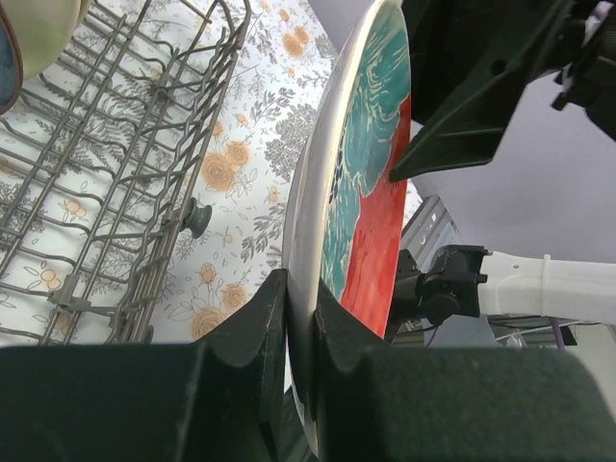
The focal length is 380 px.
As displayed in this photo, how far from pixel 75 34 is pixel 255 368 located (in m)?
0.418

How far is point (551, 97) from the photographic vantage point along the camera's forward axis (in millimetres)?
561

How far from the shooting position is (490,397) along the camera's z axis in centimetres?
3.0

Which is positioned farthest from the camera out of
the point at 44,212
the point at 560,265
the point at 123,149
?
the point at 560,265

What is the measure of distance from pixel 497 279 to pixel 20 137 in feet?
1.591

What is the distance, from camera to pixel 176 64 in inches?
16.57

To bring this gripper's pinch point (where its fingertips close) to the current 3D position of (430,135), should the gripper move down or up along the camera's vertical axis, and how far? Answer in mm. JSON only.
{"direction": "up", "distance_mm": 74}

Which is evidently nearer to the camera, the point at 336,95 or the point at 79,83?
the point at 336,95

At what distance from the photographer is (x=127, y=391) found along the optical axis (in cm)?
3.1

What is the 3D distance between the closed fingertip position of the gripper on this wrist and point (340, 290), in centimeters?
5.8

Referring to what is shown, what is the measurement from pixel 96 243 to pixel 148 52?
220mm

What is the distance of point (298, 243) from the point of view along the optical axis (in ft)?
0.369

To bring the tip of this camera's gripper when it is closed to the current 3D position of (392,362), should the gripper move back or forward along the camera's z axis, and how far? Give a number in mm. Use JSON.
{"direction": "back", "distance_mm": 117}

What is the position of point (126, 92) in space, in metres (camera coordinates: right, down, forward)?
(-0.174, -0.141, 0.373)

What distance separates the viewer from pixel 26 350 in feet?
0.109

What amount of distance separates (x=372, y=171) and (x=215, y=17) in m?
0.387

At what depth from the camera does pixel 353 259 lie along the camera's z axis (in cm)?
22.1

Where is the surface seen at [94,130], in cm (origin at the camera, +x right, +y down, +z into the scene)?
(-18.8, -9.5, 34.2)

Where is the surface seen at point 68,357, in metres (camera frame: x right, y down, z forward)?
(-0.020, 0.011, 0.033)

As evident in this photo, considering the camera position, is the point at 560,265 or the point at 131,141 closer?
the point at 131,141

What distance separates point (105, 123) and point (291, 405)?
34.0 cm

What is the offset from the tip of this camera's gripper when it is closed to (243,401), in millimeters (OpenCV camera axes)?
(-6, 4, -99)

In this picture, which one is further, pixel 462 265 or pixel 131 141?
pixel 462 265

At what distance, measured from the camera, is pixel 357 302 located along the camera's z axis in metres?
0.232

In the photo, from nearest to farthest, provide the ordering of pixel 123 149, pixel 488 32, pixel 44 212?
pixel 488 32
pixel 44 212
pixel 123 149

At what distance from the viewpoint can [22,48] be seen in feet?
0.841

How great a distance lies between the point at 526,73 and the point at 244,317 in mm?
206
